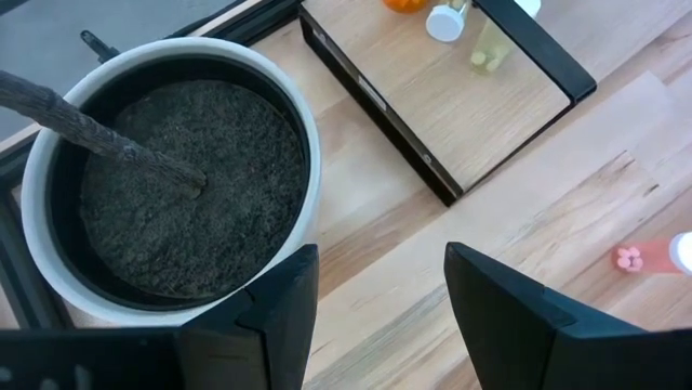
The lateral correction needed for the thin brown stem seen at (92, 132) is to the left.
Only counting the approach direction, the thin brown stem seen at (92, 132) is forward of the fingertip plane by 1.1 cm.
